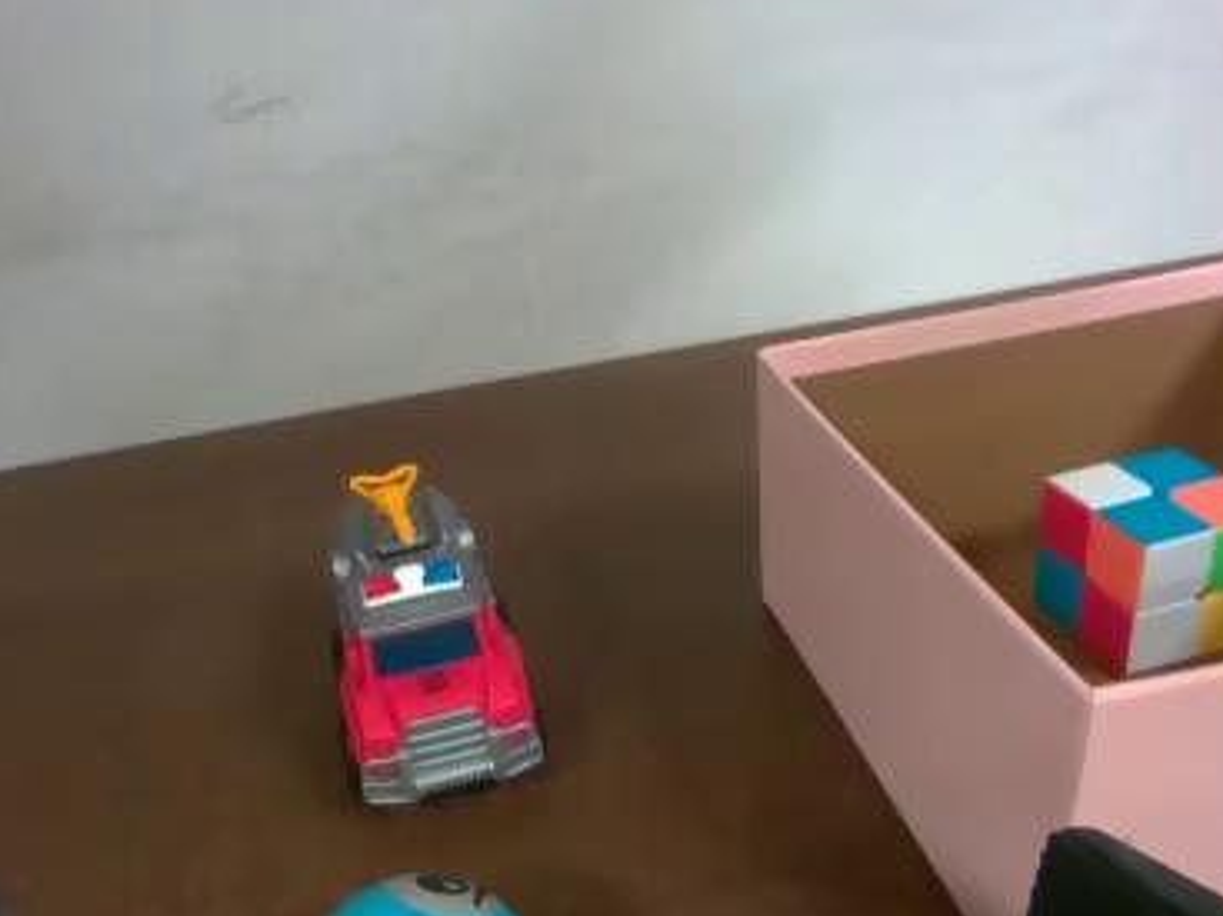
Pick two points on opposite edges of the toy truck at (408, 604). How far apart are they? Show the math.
Physical size ~ 10.7 cm
Endpoints: (377, 479), (455, 789)
Apparent size = sqrt((455 - 377)**2 + (789 - 479)**2) = 320 px
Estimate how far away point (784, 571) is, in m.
0.386
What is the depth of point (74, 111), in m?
0.540
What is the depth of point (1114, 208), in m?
0.638
